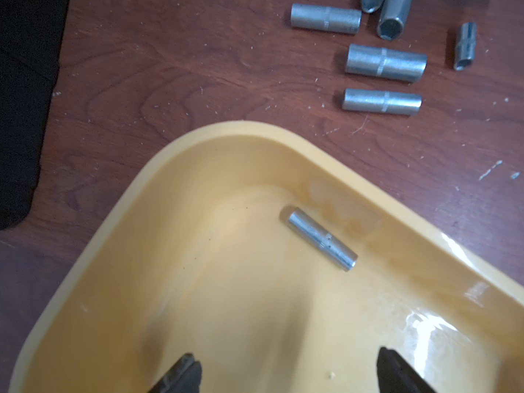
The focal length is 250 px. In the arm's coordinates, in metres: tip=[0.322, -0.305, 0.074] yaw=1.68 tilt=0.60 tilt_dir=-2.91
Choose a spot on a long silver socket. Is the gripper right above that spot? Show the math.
Long silver socket: pixel (300, 222)
Where the gripper would land: (300, 316)
Offset right in the image ≈ 0.001 m
Offset up in the image ≈ 0.053 m
Image right, in the arm's axes = (cos(yaw), sin(yaw)) = (cos(1.68), sin(1.68)) = (-0.109, 0.994)
Image up, in the arm's axes = (-sin(yaw), cos(yaw)) = (-0.994, -0.109)
Move = offset right · image right + offset up · image up = 0.001 · (-0.109, 0.994) + 0.053 · (-0.994, -0.109) = (-0.053, -0.005) m
Goal = tip + move = (0.322, -0.305) + (-0.053, -0.005) = (0.269, -0.310) m
Length of the move = √((-0.053)² + (-0.005)²) = 0.053 m
Lined up (within 0.02 m)? 0.053 ≥ 0.02, so no
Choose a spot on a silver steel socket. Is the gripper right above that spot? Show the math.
Silver steel socket: pixel (383, 101)
Where the gripper would land: (300, 316)
Offset right in the image ≈ 0.054 m
Offset up in the image ≈ 0.125 m
Image right, in the arm's axes = (cos(yaw), sin(yaw)) = (cos(1.68), sin(1.68)) = (-0.109, 0.994)
Image up, in the arm's axes = (-sin(yaw), cos(yaw)) = (-0.994, -0.109)
Move = offset right · image right + offset up · image up = 0.054 · (-0.109, 0.994) + 0.125 · (-0.994, -0.109) = (-0.130, 0.040) m
Goal = tip + move = (0.322, -0.305) + (-0.130, 0.040) = (0.192, -0.265) m
Length of the move = √((-0.130)² + 0.040²) = 0.136 m
Lined up (within 0.02 m)? 0.136 ≥ 0.02, so no
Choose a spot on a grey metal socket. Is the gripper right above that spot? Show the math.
Grey metal socket: pixel (376, 62)
Where the gripper would land: (300, 316)
Offset right in the image ≈ 0.049 m
Offset up in the image ≈ 0.148 m
Image right, in the arm's axes = (cos(yaw), sin(yaw)) = (cos(1.68), sin(1.68)) = (-0.109, 0.994)
Image up, in the arm's axes = (-sin(yaw), cos(yaw)) = (-0.994, -0.109)
Move = offset right · image right + offset up · image up = 0.049 · (-0.109, 0.994) + 0.148 · (-0.994, -0.109) = (-0.152, 0.033) m
Goal = tip + move = (0.322, -0.305) + (-0.152, 0.033) = (0.170, -0.272) m
Length of the move = √((-0.152)² + 0.033²) = 0.156 m
Lined up (within 0.02 m)? 0.156 ≥ 0.02, so no
